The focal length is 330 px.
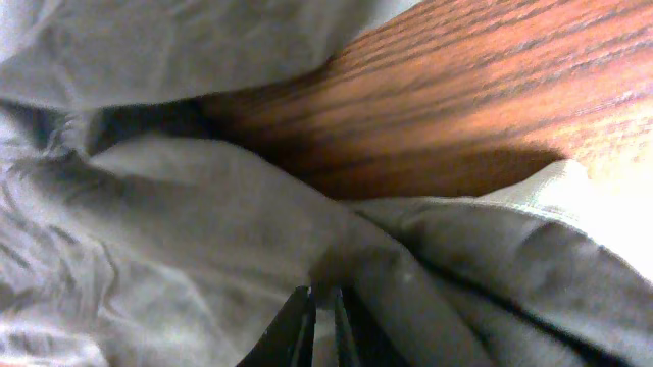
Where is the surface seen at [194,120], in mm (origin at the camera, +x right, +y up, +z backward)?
(-54, 26, -138)

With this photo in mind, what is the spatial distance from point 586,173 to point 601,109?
0.016 m

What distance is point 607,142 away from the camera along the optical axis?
80mm

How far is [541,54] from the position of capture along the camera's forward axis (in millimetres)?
82

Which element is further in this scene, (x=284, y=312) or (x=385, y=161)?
(x=385, y=161)

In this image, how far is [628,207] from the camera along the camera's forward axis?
3.17 inches

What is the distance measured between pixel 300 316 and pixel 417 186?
55 millimetres

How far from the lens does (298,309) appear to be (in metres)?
0.077

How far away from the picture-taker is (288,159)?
0.126 metres

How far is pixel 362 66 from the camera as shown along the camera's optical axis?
105mm

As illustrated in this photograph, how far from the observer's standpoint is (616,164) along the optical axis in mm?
80

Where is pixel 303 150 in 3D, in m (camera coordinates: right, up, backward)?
(-0.007, 0.012, -0.122)

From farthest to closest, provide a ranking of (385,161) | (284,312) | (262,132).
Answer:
(262,132)
(385,161)
(284,312)

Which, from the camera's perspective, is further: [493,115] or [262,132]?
[262,132]

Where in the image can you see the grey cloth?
(204, 204)

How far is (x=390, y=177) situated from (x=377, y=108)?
23mm

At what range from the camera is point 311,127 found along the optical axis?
0.118 metres
